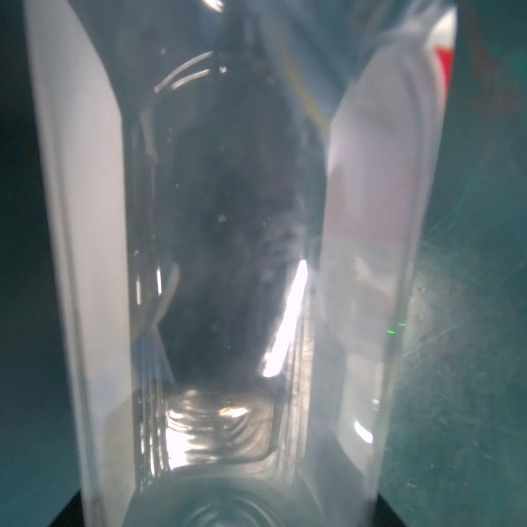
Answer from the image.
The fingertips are 0.019 meters off the table.
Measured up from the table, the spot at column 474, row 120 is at 0.000 meters.
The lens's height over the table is 0.098 meters.
